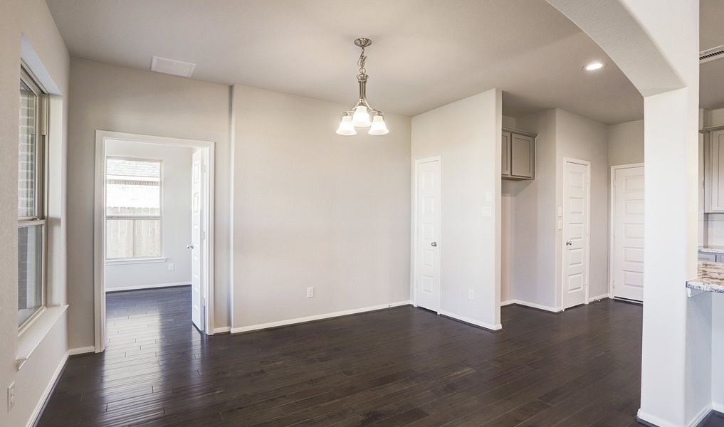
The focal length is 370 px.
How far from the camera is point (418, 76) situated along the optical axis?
371 centimetres

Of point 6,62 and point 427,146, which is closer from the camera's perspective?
point 6,62

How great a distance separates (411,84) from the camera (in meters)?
3.93

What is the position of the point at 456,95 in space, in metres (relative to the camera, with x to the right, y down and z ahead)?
(1.10, -1.37, 4.29)

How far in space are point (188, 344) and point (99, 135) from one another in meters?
2.13

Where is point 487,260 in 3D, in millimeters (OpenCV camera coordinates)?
(1405, 523, 4156)

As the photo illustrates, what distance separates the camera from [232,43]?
3027mm

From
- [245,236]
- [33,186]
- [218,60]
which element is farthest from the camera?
[245,236]

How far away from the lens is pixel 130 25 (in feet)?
9.06

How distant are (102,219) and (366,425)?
296cm

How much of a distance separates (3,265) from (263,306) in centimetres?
256

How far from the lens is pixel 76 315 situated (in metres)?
3.31

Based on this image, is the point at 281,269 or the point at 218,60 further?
the point at 281,269

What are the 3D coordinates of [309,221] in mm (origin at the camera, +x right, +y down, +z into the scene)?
(-628, 98, 4418)

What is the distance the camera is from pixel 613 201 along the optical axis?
5684mm

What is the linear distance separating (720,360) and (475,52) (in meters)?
2.80

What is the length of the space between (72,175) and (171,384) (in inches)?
80.8

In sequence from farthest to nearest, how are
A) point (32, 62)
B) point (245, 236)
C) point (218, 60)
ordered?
point (245, 236) → point (218, 60) → point (32, 62)

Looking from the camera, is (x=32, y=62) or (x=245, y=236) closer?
(x=32, y=62)

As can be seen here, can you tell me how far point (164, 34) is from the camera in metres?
2.89

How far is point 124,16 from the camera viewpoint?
2625mm

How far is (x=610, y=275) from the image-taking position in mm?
5715

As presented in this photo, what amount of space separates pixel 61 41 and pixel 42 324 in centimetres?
216
